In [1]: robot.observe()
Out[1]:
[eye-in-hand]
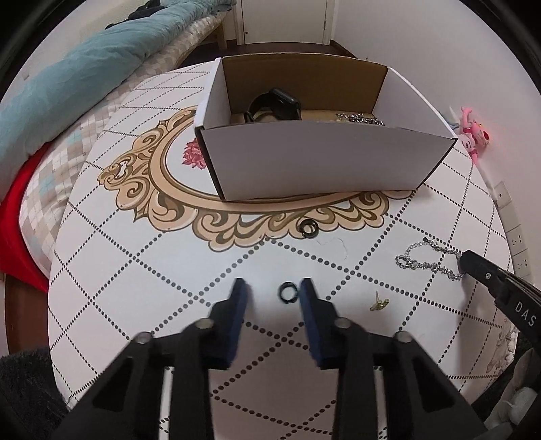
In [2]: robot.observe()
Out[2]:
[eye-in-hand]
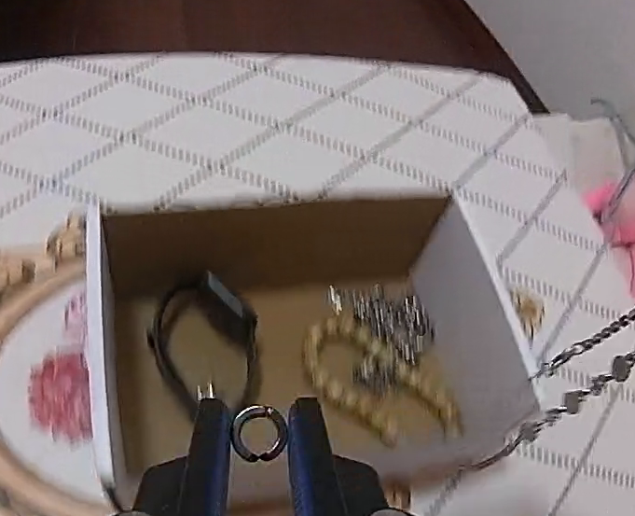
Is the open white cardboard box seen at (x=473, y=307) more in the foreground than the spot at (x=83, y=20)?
Yes
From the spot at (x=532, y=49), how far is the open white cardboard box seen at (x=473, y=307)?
110.7 centimeters
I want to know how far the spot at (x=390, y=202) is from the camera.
27.6 centimeters
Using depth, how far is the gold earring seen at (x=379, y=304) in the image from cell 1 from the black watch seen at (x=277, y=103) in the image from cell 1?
18.9 centimeters
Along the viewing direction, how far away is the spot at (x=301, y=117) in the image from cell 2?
40.2 centimeters
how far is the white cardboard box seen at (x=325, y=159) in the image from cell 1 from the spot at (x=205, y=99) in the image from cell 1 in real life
8.2 centimeters
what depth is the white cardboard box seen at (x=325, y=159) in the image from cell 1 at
12.0 centimeters
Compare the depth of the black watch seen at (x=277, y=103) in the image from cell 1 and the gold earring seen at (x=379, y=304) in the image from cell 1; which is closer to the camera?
The gold earring
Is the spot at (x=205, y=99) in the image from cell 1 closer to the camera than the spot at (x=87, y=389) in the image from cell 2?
Yes
